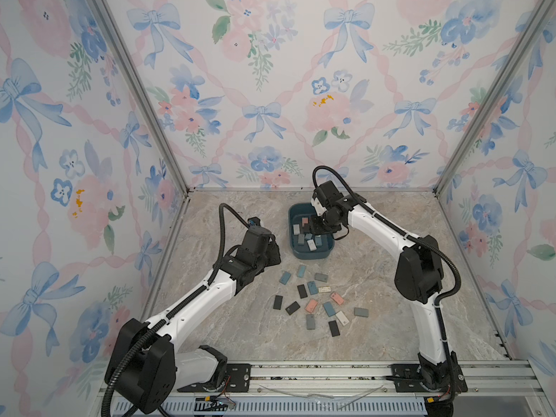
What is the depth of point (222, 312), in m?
0.872
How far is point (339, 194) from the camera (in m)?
0.773
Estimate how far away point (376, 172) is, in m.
1.195
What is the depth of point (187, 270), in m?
0.973
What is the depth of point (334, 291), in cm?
92.2
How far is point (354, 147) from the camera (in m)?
1.093
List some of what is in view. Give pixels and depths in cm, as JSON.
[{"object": "pink eraser", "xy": [312, 304], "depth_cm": 88.7}, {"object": "black eraser", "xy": [301, 289], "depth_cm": 92.2}, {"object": "blue eraser", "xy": [284, 278], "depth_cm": 94.9}, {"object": "grey eraser bottom", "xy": [311, 318], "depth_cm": 86.1}, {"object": "grey eraser top", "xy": [320, 277], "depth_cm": 95.5}, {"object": "pink eraser", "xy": [334, 295], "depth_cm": 90.4}]
